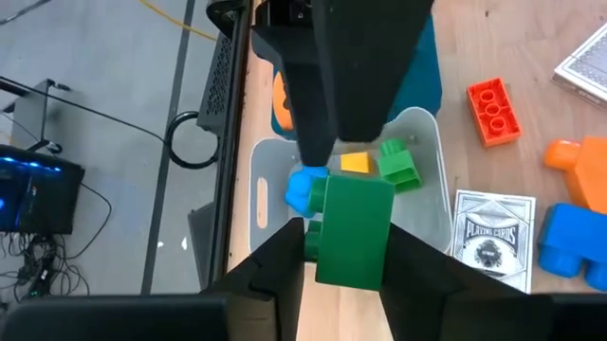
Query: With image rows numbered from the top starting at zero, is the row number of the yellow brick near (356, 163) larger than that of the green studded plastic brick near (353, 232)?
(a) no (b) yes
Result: (a)
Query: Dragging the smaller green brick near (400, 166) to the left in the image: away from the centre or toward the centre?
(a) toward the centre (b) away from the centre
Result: (a)
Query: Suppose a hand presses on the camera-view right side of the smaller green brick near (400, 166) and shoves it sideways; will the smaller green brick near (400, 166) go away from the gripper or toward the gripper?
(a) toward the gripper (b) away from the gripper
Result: (a)
